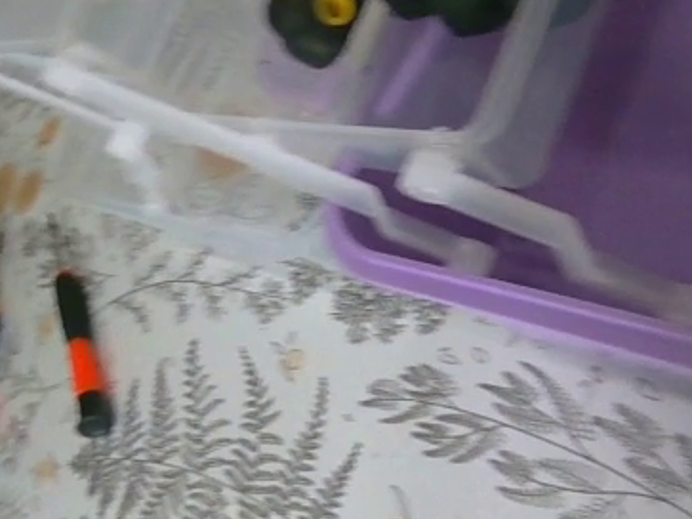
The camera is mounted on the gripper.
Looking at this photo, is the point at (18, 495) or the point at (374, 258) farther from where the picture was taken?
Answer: The point at (18, 495).
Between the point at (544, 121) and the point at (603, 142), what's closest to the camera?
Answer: The point at (544, 121).
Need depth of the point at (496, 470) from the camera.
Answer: Roughly 204 mm.
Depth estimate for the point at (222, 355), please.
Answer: Roughly 285 mm.
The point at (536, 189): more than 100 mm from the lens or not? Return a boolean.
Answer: True
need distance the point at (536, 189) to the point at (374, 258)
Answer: Roughly 85 mm.
